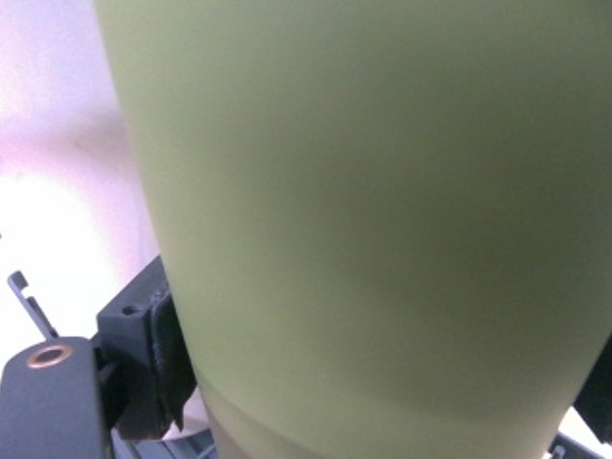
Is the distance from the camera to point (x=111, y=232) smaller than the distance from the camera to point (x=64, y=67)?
no
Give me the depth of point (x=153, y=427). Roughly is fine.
7 centimeters
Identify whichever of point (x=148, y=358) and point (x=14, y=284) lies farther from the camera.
point (x=14, y=284)
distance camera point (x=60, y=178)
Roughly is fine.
11 centimeters
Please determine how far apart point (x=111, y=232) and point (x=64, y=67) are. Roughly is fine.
5 centimeters
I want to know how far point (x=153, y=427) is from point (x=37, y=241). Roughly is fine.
8 centimeters
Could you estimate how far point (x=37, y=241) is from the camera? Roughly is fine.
12 centimeters
